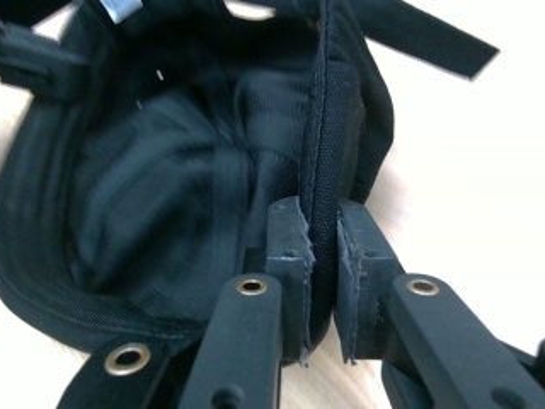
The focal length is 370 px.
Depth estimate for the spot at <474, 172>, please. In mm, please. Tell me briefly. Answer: 161 millimetres.
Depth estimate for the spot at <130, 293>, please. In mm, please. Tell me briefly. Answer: 171 millimetres.
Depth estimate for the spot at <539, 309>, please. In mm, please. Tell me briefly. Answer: 124 millimetres.
